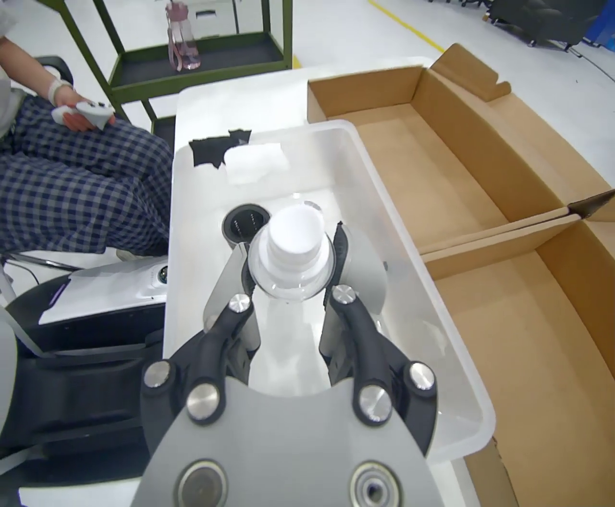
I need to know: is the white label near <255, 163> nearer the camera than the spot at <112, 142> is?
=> yes
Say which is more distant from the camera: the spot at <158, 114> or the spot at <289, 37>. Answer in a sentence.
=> The spot at <158, 114> is the farther one.
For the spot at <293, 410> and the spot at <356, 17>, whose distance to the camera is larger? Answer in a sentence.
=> The spot at <356, 17> is more distant.
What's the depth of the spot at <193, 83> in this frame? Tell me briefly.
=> 795 millimeters or so.
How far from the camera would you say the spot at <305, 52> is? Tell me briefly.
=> Maybe 1887 millimeters.
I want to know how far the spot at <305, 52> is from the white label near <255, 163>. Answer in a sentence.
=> I'd say 2246 millimeters.
